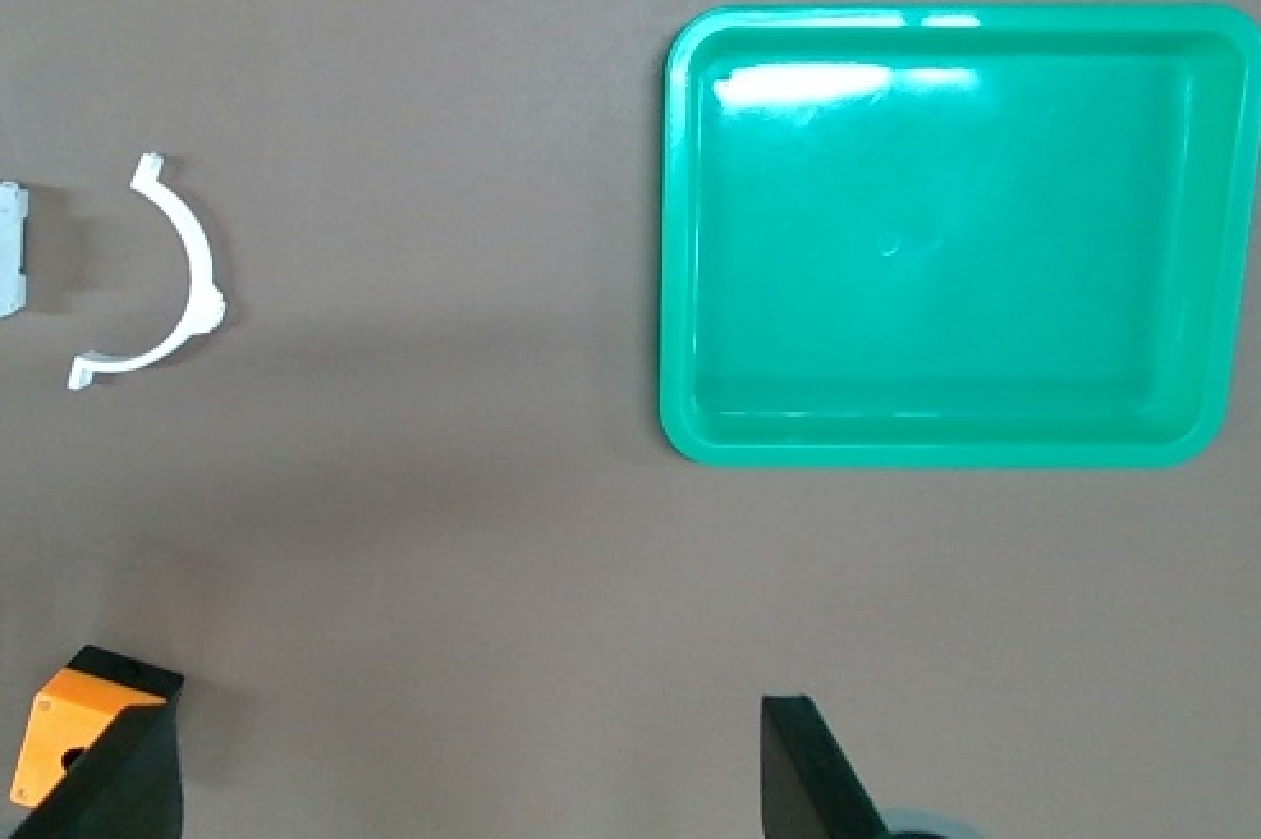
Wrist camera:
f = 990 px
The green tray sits 586 mm from the camera.
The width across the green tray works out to 329 mm.
